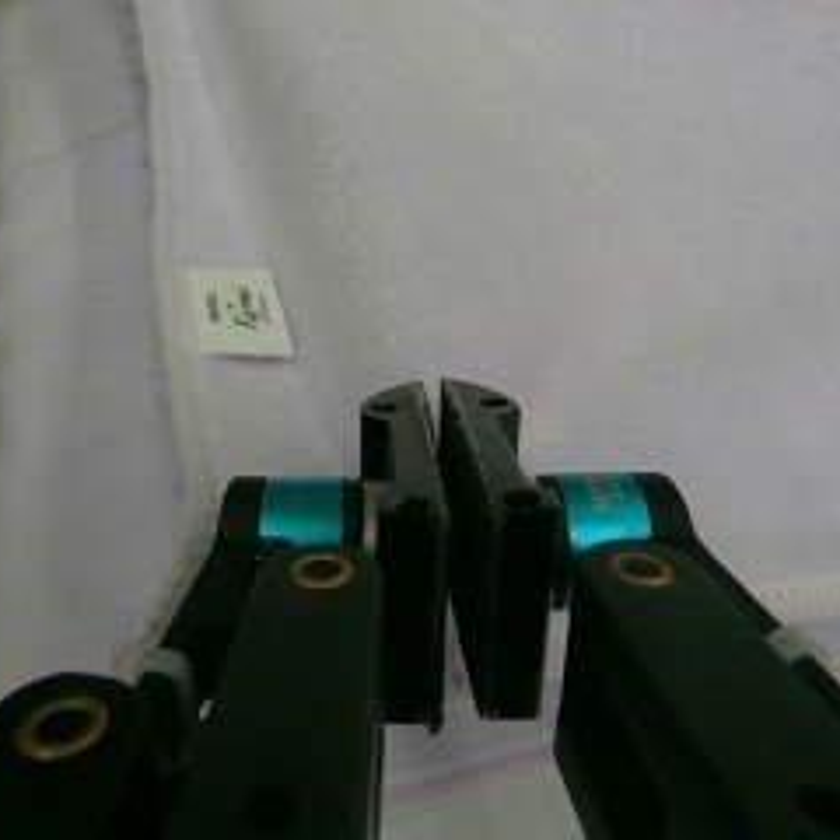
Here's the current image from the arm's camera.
The estimated width of the small white label is 2.5 centimeters.
From the lens, the small white label is about 20.2 centimeters away.
